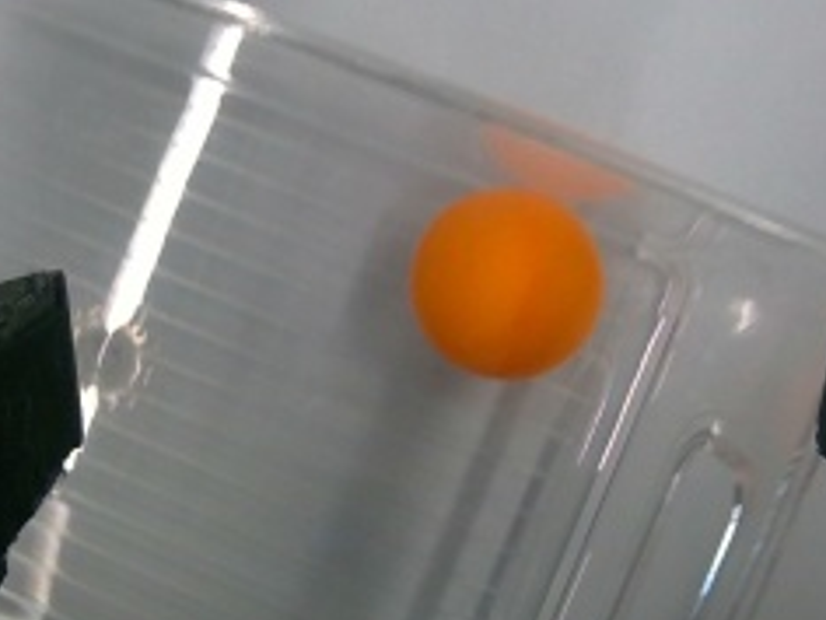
Q1. The small orange ball at x=509, y=267 — how wide is it in reality? (in centimeters)
A1. 3.9cm

Q2. How much distance separates the camera from the small orange ball at x=509, y=267? (in centimeters)
A2. 14.9cm

